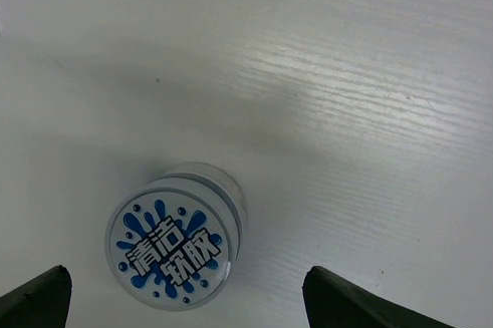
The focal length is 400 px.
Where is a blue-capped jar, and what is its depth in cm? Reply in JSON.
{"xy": [174, 235], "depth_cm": 18.3}
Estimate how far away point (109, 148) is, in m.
0.251
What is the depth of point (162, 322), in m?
0.279
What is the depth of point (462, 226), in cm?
22.1
